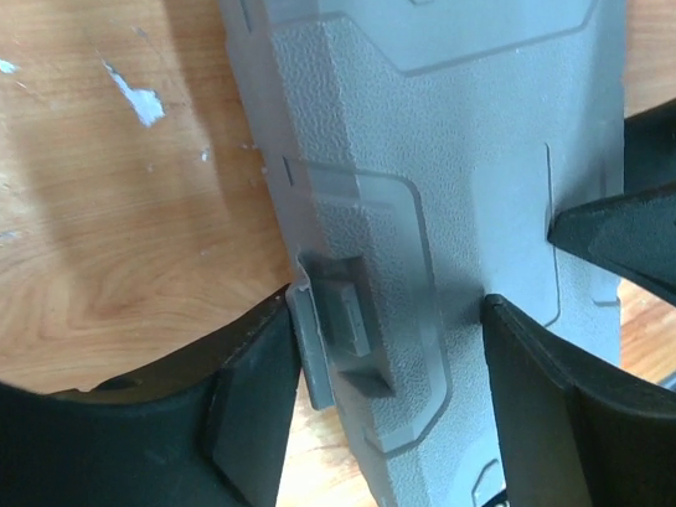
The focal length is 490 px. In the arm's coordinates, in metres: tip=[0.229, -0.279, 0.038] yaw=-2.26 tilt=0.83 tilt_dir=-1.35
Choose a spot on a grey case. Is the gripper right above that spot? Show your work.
Grey case: pixel (431, 82)
Where the gripper would land: (393, 301)
Error right in the image ≈ -0.005 m, after correcting for the viewing angle (in raw pixels, the point is right of the landing spot)
Error up in the image ≈ 0.063 m
Image right, in the arm's axes = (cos(yaw), sin(yaw)) = (cos(-2.26), sin(-2.26)) = (-0.636, -0.772)
Image up, in the arm's axes = (-sin(yaw), cos(yaw)) = (0.772, -0.636)
Move = error right × image right + error up × image up = -0.005 × (-0.636, -0.772) + 0.063 × (0.772, -0.636) = (0.052, -0.036) m
New position = tip + move = (0.229, -0.279) + (0.052, -0.036) = (0.281, -0.315) m
Distance to move = √(0.052² + (-0.036)²) = 0.063 m
Lined up (within 0.02 m)? 0.063 ≥ 0.02, so no
